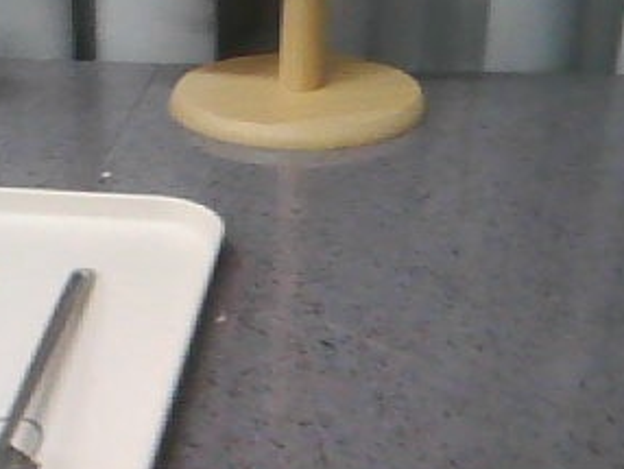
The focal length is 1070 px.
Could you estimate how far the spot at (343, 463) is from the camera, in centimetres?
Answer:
32.6 cm
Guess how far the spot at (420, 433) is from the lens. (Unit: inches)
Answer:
13.5 in
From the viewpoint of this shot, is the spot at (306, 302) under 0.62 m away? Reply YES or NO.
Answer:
YES
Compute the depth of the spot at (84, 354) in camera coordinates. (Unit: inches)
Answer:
14.8 in
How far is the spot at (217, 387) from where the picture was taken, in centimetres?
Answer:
36.3 cm
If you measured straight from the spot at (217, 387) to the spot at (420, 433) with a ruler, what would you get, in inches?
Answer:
2.8 in
